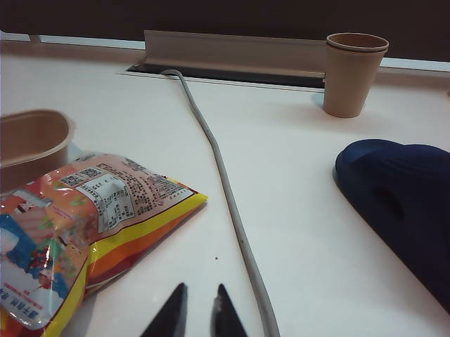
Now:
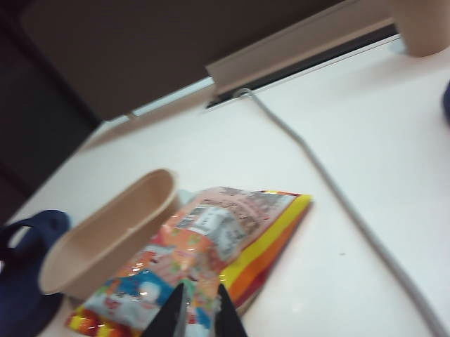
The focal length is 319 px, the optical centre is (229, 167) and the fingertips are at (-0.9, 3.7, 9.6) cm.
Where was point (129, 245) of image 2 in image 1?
out of view
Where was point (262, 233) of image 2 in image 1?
[150, 217]
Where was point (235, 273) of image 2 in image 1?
[107, 248]
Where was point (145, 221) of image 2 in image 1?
[19, 161]
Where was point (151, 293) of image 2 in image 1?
[4, 243]
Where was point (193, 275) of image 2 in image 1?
[64, 237]
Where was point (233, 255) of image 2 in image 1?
[113, 229]
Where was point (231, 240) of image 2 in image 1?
[117, 214]
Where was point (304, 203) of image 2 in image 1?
[199, 201]
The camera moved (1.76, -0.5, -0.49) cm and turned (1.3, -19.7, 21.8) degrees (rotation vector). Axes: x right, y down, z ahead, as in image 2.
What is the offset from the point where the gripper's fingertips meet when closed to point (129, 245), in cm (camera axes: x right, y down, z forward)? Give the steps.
Same point in image 1: out of view, so can't triangulate
Estimated depth ≈ 33.7 cm
Right of the camera = (x − centre x) × depth / focal length = (129 − 229) × 33.7 / 319 = -10.6 cm
Down from the camera = (y − centre y) × depth / focal length = (245 − 167) × 33.7 / 319 = 8.2 cm
Offset = (right, down, depth) − fingertips = (-10.6, 8.2, 33.7) − (-0.9, 3.7, 9.6) = (-9.7, 4.5, 24.1) cm
Would the fingertips close on that exact spot? no
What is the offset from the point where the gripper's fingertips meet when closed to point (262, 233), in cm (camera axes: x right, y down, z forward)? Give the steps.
Same point in image 1: (150, 217)
Lens distortion: small
Corrected for the turn = (150, 217) rotated by (-1.3, 19.7, -21.8) degrees = (284, 228)
Disparity in x = 284 − 262 = 22 px
Pixels from centre = 284 − 229 = 55 px
Depth = (focal length × move right − pixels from centre × move ahead) / disparity = (319 × 1.76 − 55 × (-0.49)) / 22 = (561.44 − (-26.95)) / 22 = 588.39 / 22 = 26.7 cm
Right of the camera = (x − centre x) × depth / focal length = (262 − 229) × 26.7 / 319 = 2.8 cm
Down from the camera = (y − centre y) × depth / focal length = (233 − 167) × 26.7 / 319 = 5.5 cm
Offset = (right, down, depth) − fingertips = (2.8, 5.5, 26.7) − (-0.9, 3.7, 9.6) = (3.7, 1.8, 17.1) cm
Would the fingertips close on that exact spot? no
